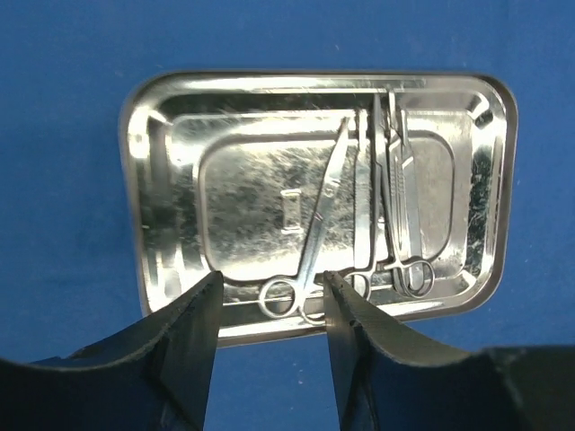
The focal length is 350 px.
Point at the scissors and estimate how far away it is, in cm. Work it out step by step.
Pixel: (392, 175)
Edge pixels: (373, 116), (415, 297)
Apparent span = √((415 - 373)² + (297 - 116)²) = 186 px
Actual span ≈ 13.1 cm
Distance from the camera = focal length × actual span / apparent span = 350 × 13.1 / 186 = 24.7 cm
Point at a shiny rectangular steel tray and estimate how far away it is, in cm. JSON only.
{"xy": [226, 152], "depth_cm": 20.7}
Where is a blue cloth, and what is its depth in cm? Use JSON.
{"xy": [75, 56], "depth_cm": 18.2}
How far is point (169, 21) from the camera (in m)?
0.188
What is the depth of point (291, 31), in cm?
20.1
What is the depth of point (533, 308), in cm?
27.7
